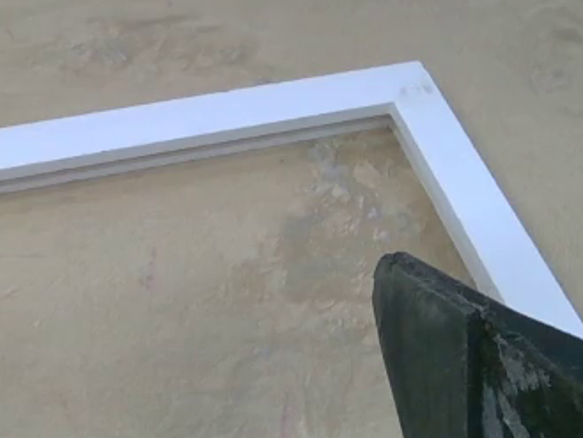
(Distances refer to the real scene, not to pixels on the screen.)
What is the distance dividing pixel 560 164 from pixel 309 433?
15.4 centimetres

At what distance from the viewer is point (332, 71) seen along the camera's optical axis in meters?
0.34

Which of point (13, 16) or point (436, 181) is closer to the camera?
point (436, 181)

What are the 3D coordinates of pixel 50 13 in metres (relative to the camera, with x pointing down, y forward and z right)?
(-0.097, 0.347, -0.114)

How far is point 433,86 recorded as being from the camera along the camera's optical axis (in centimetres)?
31.9

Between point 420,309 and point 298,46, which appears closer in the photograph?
point 420,309

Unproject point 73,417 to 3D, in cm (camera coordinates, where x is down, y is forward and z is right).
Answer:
(6.2, 23.5, -6.8)

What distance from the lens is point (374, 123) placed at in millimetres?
320

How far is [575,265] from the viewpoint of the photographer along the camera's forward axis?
293 millimetres

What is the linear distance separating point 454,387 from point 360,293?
159 mm

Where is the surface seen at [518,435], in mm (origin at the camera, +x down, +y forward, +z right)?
(26, 99, 26)

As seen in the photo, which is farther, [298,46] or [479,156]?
[298,46]

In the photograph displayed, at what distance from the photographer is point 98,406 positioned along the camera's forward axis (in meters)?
0.24

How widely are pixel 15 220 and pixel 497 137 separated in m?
0.19

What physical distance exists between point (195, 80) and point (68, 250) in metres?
0.10

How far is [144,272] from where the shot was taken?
0.885 feet

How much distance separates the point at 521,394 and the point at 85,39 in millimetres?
289

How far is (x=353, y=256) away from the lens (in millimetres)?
285

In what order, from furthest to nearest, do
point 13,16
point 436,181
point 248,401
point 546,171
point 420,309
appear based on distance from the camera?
point 13,16
point 546,171
point 436,181
point 248,401
point 420,309

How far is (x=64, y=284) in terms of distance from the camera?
0.863ft

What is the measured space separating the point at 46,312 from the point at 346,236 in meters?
0.11

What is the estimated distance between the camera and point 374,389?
0.835 feet

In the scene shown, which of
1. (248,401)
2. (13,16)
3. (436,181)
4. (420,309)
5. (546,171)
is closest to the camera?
(420,309)
